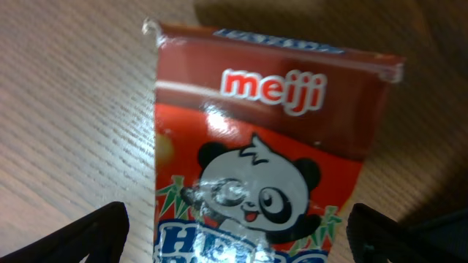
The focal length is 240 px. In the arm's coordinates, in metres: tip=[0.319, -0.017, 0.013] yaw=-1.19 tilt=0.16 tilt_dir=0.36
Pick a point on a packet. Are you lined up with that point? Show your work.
Packet: pixel (270, 101)
Where the gripper would land: (233, 183)
Offset right in the picture ≈ 0.008 m
Offset up in the picture ≈ 0.051 m
Picture right, in the arm's axes = (cos(yaw), sin(yaw)) = (cos(-1.19), sin(-1.19)) = (0.372, -0.928)
Picture up, in the arm's axes = (-sin(yaw), cos(yaw)) = (0.928, 0.372)
Move = offset right × picture right + offset up × picture up = 0.008 × (0.372, -0.928) + 0.051 × (0.928, 0.372) = (0.050, 0.012) m
New position = tip + move = (0.319, -0.017) + (0.050, 0.012) = (0.369, -0.005) m
Length of the move = √(0.050² + 0.012²) = 0.051 m
Lined up (within 0.02 m)? 0.051 ≥ 0.02, so no
